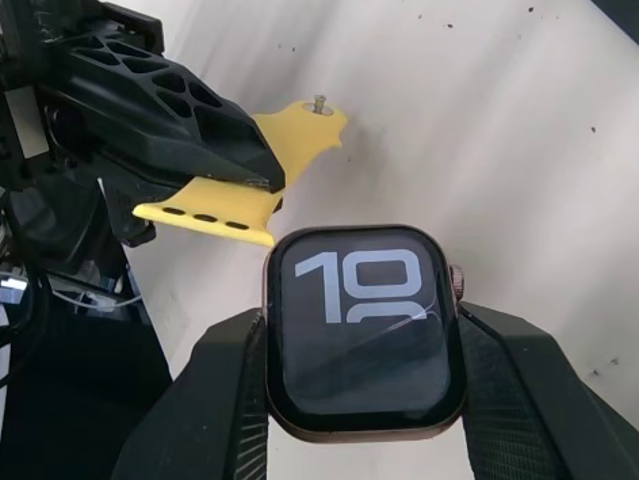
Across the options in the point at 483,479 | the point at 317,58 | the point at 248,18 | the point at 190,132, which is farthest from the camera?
the point at 248,18

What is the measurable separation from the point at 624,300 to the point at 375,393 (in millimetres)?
68

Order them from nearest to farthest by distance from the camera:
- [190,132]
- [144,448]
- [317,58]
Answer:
[144,448]
[190,132]
[317,58]

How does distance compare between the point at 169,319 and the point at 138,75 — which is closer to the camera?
the point at 138,75

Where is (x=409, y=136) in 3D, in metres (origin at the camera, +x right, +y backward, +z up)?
(0.030, -0.183, 0.034)

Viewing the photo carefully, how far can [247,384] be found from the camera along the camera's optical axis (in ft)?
0.23

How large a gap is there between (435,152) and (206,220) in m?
0.09

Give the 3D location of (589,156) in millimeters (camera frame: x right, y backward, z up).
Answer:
(66, -134, 20)

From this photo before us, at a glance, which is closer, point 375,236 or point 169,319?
point 375,236

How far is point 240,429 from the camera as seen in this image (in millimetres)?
63

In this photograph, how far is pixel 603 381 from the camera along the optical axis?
0.388 ft

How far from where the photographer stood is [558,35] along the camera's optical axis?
14.9cm

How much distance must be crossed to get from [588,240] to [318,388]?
7.9 cm

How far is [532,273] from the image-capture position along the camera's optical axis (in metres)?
0.14

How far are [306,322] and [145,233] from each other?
0.400 feet

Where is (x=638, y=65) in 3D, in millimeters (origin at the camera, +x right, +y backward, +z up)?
(76, -131, 41)

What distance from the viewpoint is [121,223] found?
0.626 ft

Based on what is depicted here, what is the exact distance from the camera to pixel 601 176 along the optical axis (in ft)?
0.43

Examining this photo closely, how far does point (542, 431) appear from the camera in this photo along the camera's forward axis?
6.2 cm

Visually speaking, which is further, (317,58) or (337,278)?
(317,58)

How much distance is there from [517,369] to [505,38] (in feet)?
0.40

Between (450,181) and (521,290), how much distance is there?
4.3 cm

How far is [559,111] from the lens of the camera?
143 mm
